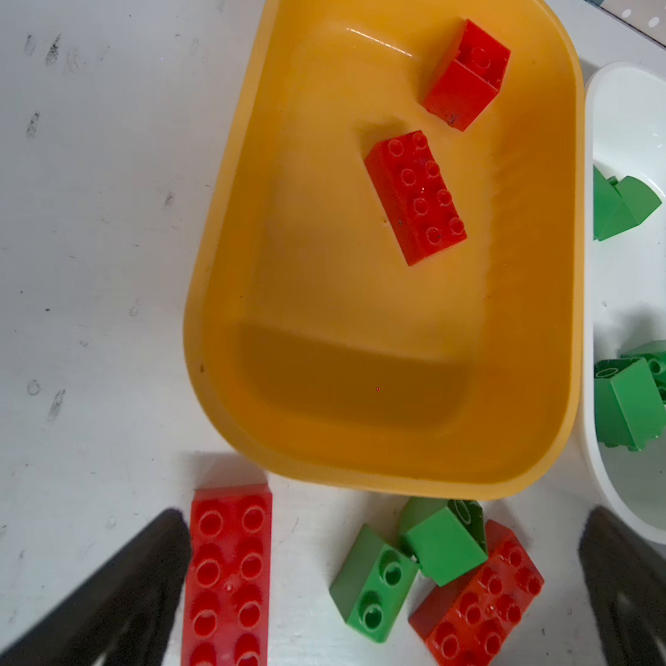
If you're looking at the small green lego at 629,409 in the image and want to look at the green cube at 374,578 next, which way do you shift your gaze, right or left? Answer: left
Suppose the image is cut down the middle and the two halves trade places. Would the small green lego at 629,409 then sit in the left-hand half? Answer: yes
